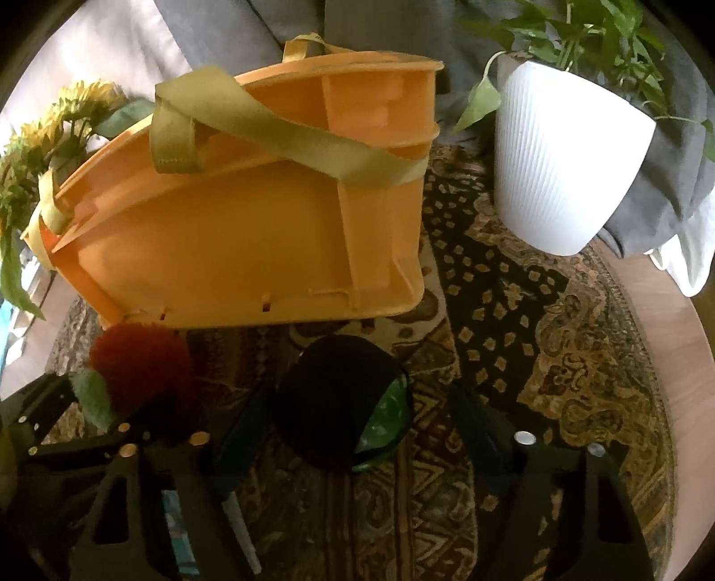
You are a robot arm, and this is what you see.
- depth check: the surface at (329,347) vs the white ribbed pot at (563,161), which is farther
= white ribbed pot at (563,161)
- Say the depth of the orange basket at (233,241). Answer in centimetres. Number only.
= 13
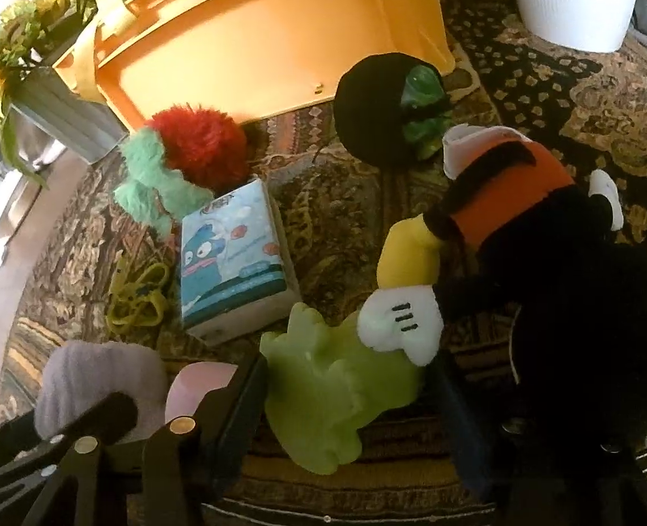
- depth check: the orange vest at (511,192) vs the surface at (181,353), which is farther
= surface at (181,353)
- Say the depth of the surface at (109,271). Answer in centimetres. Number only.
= 23
